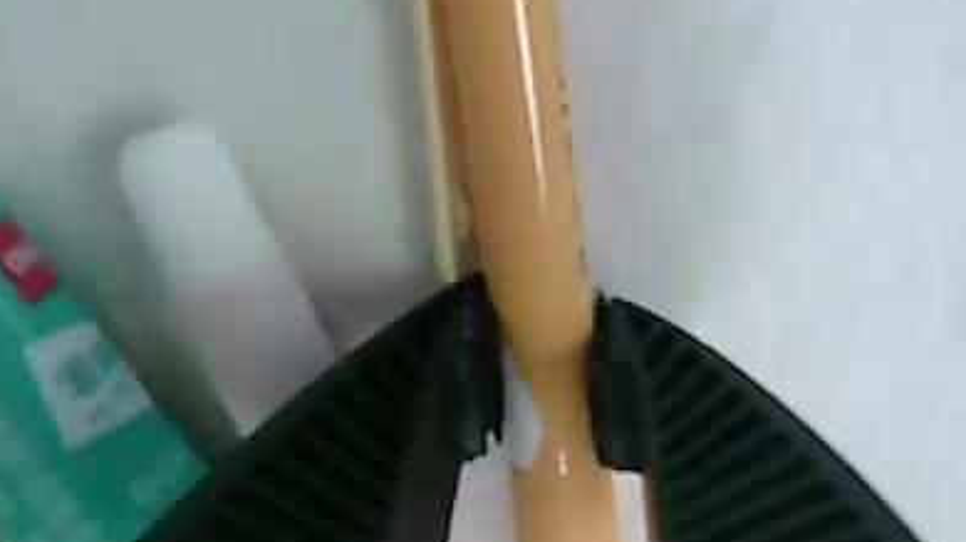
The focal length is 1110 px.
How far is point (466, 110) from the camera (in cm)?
12.9
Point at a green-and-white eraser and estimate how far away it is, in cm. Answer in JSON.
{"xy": [6, 382], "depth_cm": 12.3}
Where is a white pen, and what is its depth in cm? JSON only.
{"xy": [239, 243], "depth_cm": 13.2}
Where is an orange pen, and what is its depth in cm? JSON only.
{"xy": [511, 35], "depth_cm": 12.4}
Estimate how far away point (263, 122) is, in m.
0.131
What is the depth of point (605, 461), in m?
0.127
